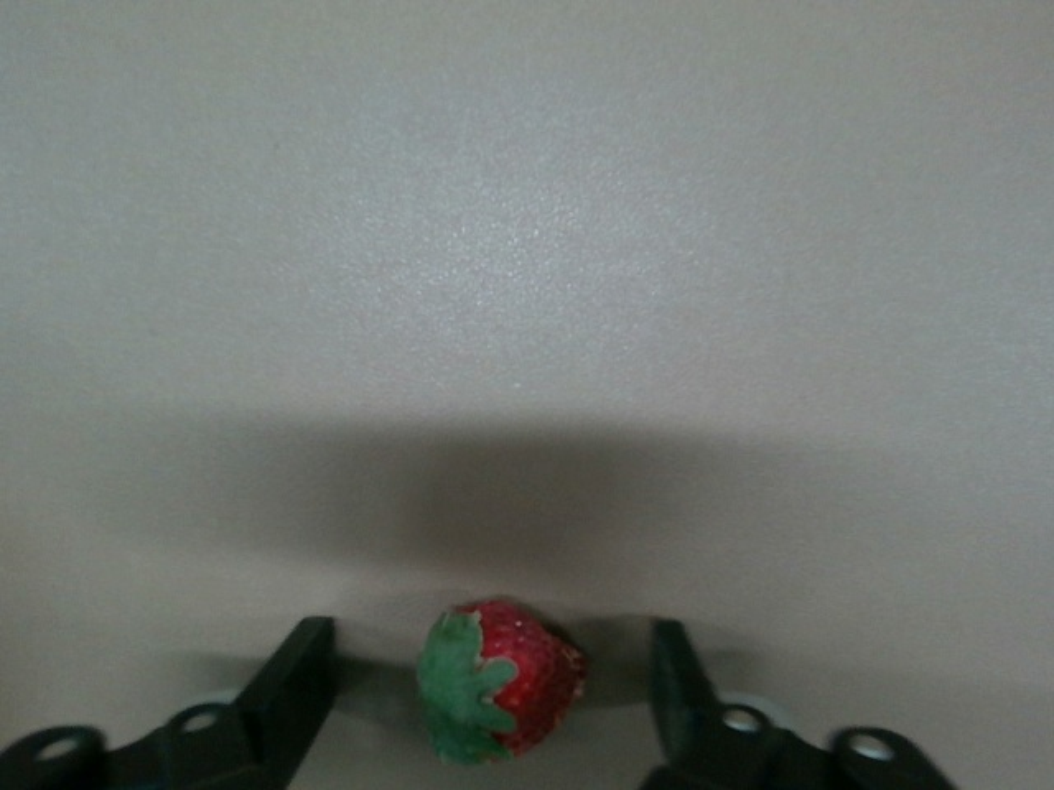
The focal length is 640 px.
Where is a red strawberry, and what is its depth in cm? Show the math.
Location: (499, 678)
Edge pixels: (422, 693), (586, 663)
Size in pixels = sqrt((586 - 422)^2 + (693 - 663)^2) = 167 px
True size: about 3.6 cm
Distance from the camera = focal length * true size / size in pixels = 640 * 3.6 / 167 = 13.8 cm
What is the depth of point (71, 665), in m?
0.15
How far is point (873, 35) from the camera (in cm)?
13.9
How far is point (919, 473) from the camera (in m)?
0.14
